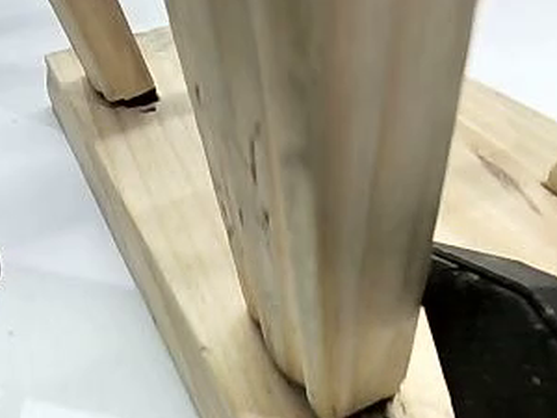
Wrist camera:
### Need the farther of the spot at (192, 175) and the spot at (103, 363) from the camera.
spot at (192, 175)

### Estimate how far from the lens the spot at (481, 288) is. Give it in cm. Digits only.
8.0

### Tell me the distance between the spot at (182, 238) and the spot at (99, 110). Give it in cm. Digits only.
8.1

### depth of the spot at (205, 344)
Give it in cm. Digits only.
11.8

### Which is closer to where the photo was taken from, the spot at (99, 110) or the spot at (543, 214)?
spot at (543, 214)

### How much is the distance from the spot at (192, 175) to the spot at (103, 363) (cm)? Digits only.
6.1

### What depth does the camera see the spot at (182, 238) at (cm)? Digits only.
14.6

